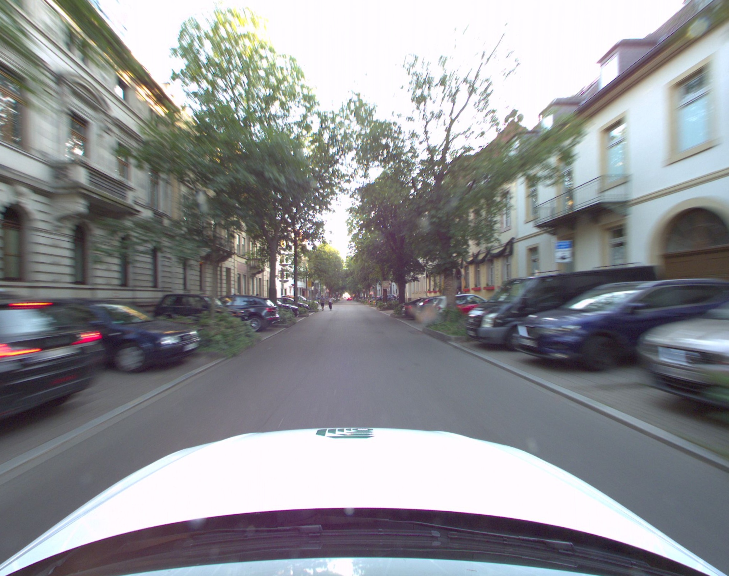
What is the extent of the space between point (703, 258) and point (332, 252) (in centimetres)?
5852

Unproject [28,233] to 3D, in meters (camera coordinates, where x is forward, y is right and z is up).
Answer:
(10.17, -10.49, 1.68)

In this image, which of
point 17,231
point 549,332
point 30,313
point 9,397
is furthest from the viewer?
point 17,231

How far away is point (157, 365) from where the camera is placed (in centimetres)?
684

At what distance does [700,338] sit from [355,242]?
105 feet

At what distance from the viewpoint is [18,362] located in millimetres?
3606

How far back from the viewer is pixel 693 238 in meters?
11.1

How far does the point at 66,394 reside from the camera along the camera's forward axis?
417 centimetres

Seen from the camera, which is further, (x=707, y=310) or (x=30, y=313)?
(x=707, y=310)

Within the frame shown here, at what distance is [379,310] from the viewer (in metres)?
36.3

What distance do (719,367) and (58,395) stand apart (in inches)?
299

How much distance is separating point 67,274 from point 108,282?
7.21ft

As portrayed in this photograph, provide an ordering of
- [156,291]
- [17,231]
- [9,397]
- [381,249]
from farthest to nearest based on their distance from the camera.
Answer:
[381,249]
[156,291]
[17,231]
[9,397]

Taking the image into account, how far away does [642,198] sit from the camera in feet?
40.9

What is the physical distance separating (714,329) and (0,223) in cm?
1633

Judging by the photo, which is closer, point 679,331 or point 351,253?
point 679,331

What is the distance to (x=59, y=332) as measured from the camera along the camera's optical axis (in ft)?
13.8

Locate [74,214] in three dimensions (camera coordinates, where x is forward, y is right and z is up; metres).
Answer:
(10.87, -9.59, 2.39)

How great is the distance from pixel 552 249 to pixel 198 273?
20.8 metres

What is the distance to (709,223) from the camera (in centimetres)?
1243

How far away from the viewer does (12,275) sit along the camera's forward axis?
1010cm

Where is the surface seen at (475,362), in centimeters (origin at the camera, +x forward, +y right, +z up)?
(854, 262, -176)

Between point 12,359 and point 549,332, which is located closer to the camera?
point 12,359
